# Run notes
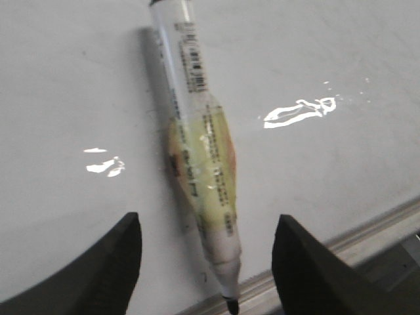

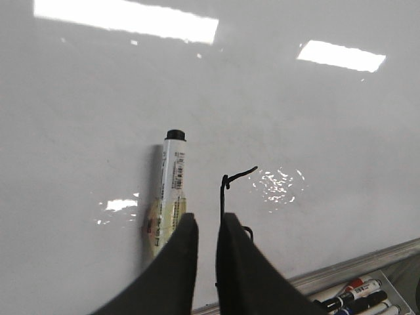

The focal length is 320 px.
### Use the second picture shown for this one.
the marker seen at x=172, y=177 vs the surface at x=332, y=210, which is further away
the surface at x=332, y=210

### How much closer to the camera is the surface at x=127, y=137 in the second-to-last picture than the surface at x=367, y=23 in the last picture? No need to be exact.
10 inches

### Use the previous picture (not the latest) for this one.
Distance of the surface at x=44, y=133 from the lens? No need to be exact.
5 inches

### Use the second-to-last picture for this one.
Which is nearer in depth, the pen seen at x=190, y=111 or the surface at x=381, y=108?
the pen seen at x=190, y=111

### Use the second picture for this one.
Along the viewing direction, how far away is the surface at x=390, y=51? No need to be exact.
16 inches

